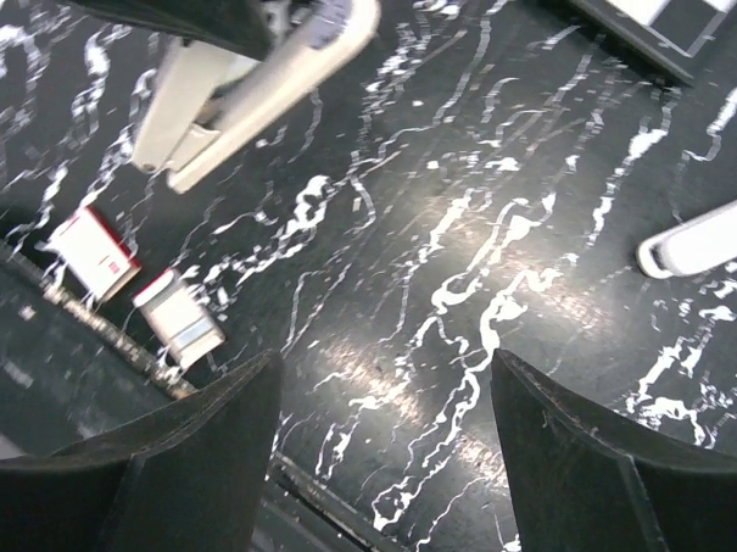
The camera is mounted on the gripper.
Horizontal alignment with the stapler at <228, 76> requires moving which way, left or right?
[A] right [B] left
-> B
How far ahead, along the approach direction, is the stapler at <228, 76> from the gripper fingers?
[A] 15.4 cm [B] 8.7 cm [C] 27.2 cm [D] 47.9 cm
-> A
